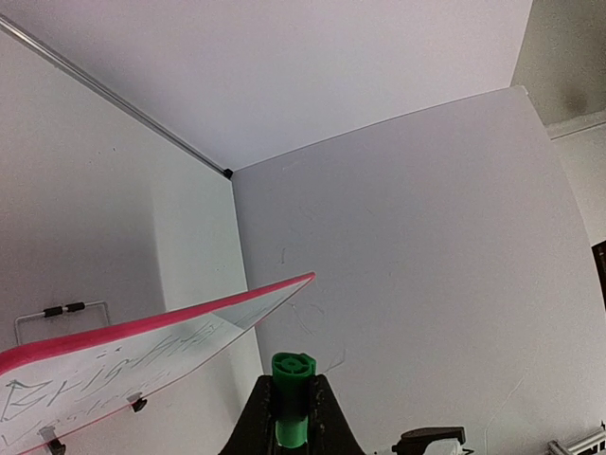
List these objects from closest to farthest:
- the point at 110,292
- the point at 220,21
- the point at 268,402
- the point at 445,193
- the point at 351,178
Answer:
the point at 268,402 → the point at 110,292 → the point at 220,21 → the point at 445,193 → the point at 351,178

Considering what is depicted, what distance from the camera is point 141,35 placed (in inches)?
18.00

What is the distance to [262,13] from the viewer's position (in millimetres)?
485

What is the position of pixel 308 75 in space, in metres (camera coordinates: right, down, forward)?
(0.029, -0.324, 0.666)

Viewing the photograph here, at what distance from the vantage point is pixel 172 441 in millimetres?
428

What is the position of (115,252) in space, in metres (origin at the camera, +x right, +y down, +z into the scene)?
(-0.288, 0.049, 0.460)

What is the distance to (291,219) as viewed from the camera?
3.023ft

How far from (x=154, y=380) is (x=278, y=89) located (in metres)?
0.628

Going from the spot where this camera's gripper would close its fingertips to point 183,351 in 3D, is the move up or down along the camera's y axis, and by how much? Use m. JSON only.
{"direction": "down", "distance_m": 0.057}

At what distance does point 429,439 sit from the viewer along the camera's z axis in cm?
42.9

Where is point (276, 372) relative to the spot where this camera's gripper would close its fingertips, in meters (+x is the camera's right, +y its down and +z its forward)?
(-0.006, -0.007, -0.004)

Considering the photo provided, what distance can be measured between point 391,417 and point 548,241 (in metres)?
0.621

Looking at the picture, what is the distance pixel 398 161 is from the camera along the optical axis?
86.1cm

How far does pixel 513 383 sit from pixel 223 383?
714 mm

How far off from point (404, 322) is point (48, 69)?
0.923 metres

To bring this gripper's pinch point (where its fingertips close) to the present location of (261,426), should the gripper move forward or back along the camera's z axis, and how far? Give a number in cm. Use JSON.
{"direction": "back", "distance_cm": 2.9}

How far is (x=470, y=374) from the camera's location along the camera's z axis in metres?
0.668

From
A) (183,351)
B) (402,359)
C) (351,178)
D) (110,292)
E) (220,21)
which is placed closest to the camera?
(183,351)

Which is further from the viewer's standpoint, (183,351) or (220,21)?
(220,21)

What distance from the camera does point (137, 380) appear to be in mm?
235

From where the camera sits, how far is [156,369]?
0.794ft

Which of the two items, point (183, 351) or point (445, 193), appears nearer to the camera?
point (183, 351)

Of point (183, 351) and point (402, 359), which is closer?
point (183, 351)

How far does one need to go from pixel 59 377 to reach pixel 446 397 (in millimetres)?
837

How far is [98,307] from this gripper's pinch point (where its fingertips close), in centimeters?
42.2

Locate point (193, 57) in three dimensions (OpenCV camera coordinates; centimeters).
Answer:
(-19.4, -31.4, 54.3)

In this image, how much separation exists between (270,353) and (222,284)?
25.4 centimetres
